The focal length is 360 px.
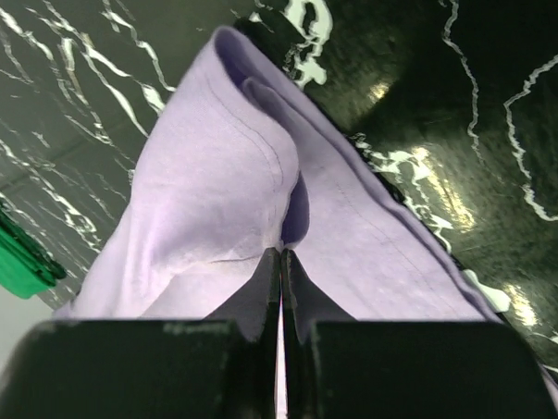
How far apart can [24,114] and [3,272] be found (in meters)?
0.458

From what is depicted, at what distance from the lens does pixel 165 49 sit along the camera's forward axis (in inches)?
6.87

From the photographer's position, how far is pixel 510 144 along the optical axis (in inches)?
4.89

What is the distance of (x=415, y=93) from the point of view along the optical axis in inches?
5.10

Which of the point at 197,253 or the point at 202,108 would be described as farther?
the point at 197,253

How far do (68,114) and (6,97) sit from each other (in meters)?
0.074

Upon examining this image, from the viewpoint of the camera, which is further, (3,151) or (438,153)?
(3,151)

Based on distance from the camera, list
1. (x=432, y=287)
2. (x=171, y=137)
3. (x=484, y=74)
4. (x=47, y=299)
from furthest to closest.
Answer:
(x=47, y=299)
(x=432, y=287)
(x=171, y=137)
(x=484, y=74)

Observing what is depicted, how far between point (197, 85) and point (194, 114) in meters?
0.012

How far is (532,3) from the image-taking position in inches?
3.89

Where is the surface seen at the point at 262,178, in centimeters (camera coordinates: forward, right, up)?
(15.0, -0.7, 1.3)

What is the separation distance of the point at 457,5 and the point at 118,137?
0.687ft

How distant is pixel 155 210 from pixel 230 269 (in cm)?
4.7

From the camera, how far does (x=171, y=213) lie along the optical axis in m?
0.174

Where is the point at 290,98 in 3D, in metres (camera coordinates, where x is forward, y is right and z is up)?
(0.154, 0.005, 0.047)

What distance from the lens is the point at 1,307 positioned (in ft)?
2.438

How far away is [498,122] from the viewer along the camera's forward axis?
4.80 inches

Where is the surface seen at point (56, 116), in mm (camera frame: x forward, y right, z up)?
(263, -161, 68)

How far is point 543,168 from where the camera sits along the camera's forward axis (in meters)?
0.124

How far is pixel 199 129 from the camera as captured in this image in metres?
0.153

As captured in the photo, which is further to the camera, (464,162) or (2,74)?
(2,74)

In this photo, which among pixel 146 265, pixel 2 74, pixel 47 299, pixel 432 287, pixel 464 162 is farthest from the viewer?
pixel 47 299
